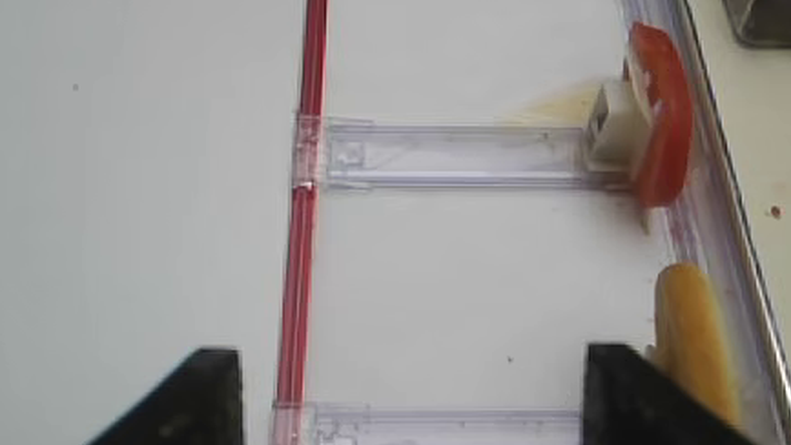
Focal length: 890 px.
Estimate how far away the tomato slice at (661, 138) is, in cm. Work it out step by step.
True span ≈ 7.8 cm
Edge pixels: (655, 28), (666, 205)
Apparent span = √((666 − 655)² + (205 − 28)²) = 177 px
Distance = focal length × true span / apparent span = 890 × 7.8 / 177 = 39.2 cm
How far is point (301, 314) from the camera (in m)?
0.37
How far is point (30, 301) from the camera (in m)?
0.37
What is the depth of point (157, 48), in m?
0.45
